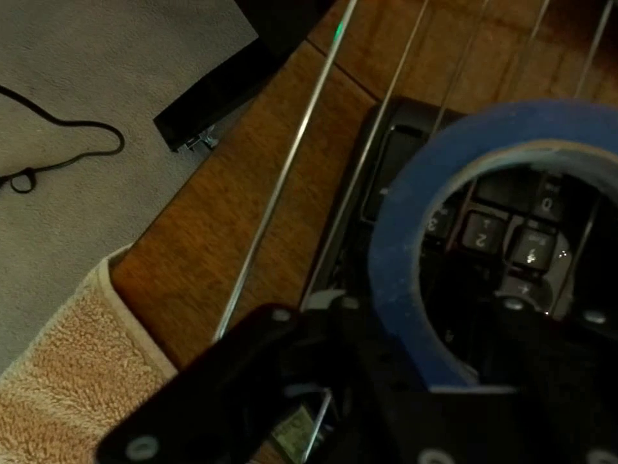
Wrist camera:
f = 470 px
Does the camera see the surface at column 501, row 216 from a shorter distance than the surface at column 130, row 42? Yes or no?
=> Yes
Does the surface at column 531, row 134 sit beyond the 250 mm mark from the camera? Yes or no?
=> No
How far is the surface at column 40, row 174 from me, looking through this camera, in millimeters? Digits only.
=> 1122
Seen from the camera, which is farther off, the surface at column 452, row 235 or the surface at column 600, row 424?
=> surface at column 452, row 235
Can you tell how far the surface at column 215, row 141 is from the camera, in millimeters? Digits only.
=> 1007
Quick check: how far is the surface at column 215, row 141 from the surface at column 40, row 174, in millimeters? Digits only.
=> 451
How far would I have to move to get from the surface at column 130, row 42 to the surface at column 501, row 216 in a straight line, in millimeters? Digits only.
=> 1122
